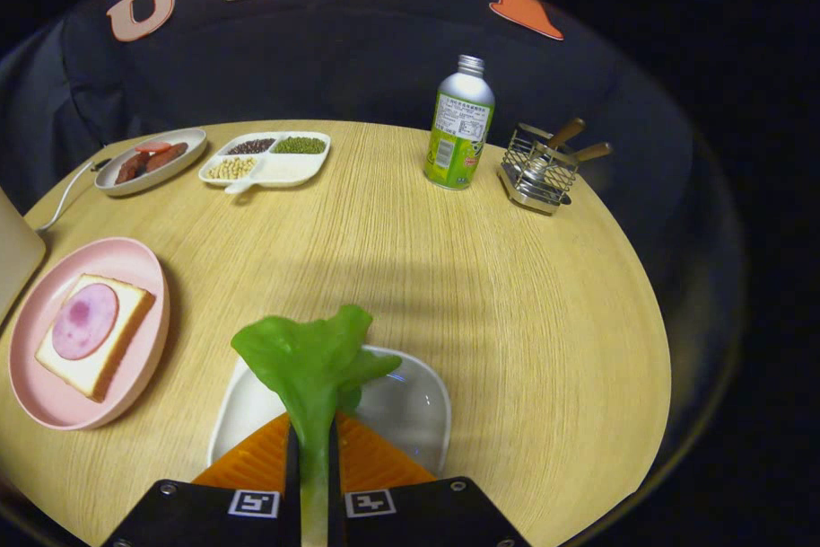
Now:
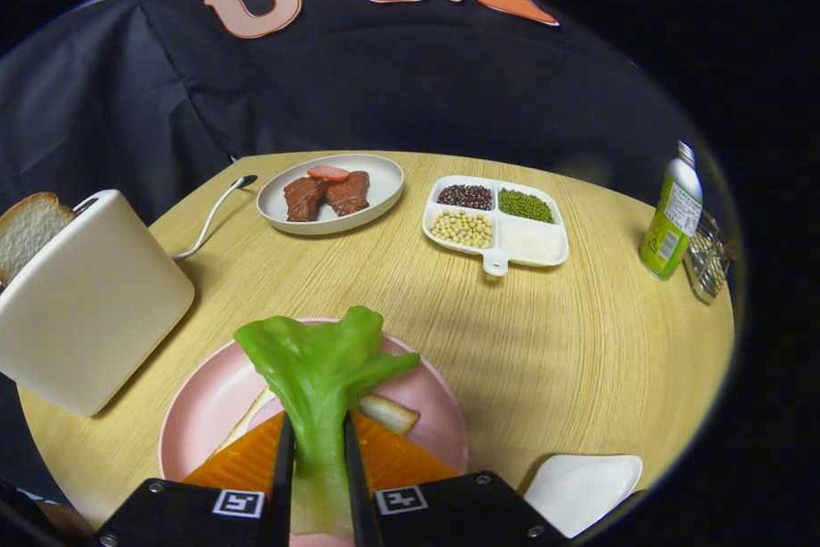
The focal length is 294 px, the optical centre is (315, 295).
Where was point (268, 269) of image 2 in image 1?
[94, 224]
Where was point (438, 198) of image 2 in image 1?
[227, 151]
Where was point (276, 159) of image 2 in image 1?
[132, 142]
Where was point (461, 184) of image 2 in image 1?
[254, 139]
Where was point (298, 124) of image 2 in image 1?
[156, 108]
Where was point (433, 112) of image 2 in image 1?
[261, 85]
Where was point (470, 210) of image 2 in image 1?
[245, 156]
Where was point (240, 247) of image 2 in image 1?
[82, 213]
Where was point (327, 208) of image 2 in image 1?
[143, 174]
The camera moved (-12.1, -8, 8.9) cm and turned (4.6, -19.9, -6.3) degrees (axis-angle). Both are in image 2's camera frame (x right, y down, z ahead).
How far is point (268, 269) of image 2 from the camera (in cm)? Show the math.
Same point in image 1: (94, 224)
Lens distortion: too large to triangulate
Estimated depth ≈ 33.6 cm
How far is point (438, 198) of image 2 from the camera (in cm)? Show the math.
Same point in image 1: (227, 151)
Lens distortion: too large to triangulate
Estimated depth ≈ 32.8 cm
